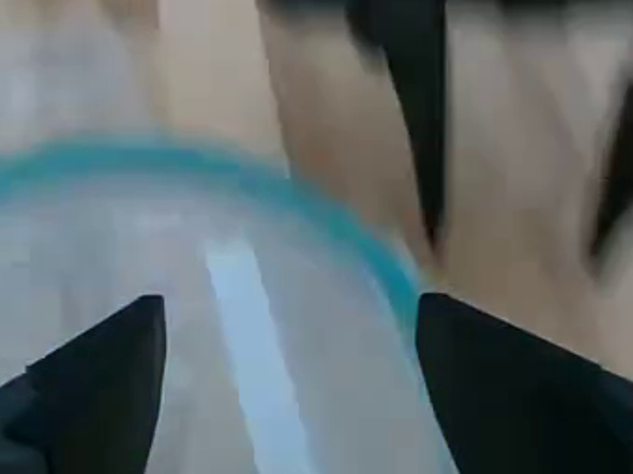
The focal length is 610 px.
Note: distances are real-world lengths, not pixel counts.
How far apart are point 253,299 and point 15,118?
0.454ft

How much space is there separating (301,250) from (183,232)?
48 millimetres

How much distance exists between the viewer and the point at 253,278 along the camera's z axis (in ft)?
0.776

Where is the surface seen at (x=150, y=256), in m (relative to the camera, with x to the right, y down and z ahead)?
(-0.066, 0.008, 0.234)

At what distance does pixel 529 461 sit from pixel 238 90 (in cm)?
23.9

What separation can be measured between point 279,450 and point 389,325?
6.3 cm

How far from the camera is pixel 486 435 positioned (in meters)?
0.088

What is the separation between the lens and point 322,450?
208 mm

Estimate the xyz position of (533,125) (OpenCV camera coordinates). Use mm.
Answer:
(102, -53, 301)

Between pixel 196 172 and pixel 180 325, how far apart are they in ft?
0.234

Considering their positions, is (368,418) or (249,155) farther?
(249,155)

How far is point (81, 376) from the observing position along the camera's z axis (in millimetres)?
70

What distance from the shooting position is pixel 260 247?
0.245 meters

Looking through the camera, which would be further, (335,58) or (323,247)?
(335,58)

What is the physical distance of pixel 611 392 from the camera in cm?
7.4

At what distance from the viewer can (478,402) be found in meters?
0.089

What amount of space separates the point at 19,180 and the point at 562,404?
0.233m

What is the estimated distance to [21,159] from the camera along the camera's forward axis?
0.248m

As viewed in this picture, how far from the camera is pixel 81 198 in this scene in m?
0.243

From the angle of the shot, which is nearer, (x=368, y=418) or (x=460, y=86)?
(x=368, y=418)

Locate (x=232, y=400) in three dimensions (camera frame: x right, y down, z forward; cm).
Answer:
(-3.0, 5.7, 21.1)
